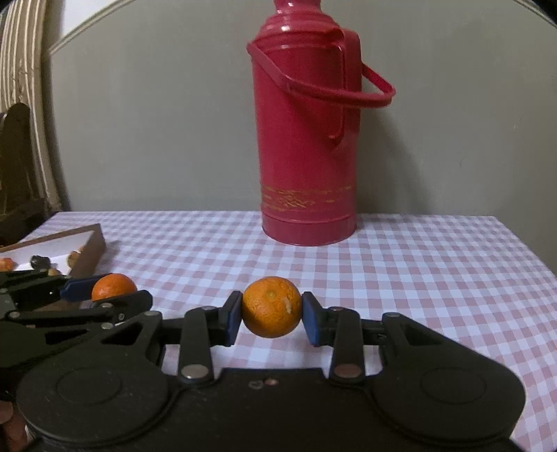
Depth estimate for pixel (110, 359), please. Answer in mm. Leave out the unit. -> 53
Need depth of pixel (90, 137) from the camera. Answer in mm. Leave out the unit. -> 524
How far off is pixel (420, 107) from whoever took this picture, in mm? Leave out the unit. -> 363
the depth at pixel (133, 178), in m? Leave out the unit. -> 0.549
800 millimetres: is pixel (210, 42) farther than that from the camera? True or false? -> False.
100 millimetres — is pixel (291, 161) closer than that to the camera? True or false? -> False.
